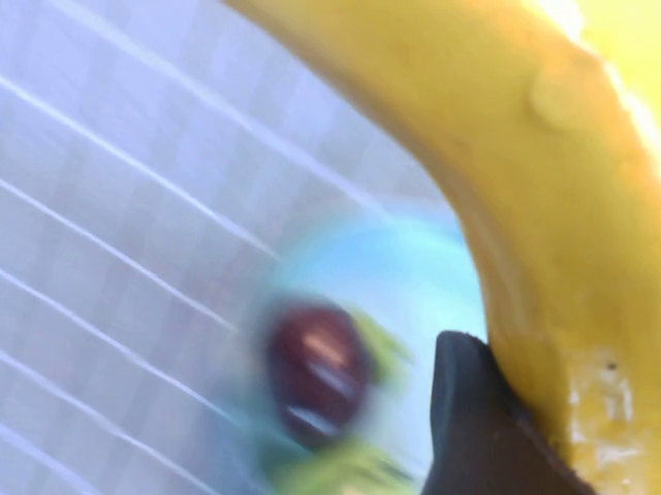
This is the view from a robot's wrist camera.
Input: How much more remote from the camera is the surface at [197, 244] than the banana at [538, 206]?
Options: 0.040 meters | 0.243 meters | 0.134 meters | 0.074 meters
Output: 0.243 meters
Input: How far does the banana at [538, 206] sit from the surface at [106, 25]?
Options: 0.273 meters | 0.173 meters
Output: 0.273 meters
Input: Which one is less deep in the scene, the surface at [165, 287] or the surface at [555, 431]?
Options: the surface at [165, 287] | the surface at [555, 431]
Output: the surface at [555, 431]
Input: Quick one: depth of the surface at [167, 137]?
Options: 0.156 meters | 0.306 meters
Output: 0.306 meters
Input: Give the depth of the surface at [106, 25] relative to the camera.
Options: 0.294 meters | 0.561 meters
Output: 0.294 meters
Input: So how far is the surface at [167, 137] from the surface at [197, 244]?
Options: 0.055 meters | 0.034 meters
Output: 0.055 meters
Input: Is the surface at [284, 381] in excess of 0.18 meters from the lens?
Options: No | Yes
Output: Yes
